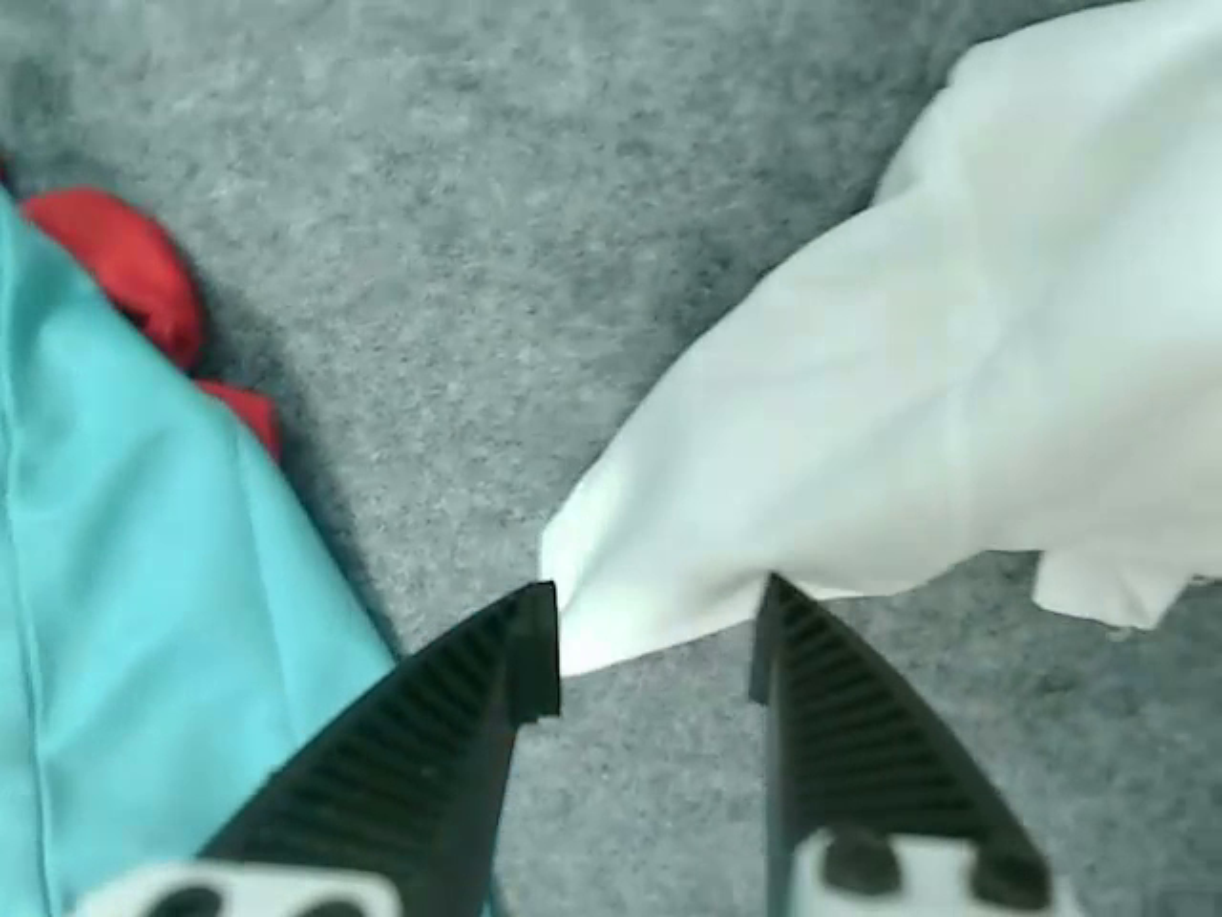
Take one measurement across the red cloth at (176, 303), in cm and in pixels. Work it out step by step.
Physical size ≈ 1.4 cm
Edges: (146, 334), (197, 283)
Apparent size = sqrt((197 - 146)^2 + (334 - 283)^2) = 72 px
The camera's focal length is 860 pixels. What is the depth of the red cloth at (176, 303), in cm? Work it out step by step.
Depth = focal length * physical size / apparent size = 860 * 1.4 / 72 = 16.7 cm
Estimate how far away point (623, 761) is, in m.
0.19
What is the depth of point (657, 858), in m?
0.20
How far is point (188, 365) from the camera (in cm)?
17.3
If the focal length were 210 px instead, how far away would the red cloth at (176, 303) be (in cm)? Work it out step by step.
Depth = focal length * physical size / apparent size = 210 * 1.4 / 72 = 4.1 cm
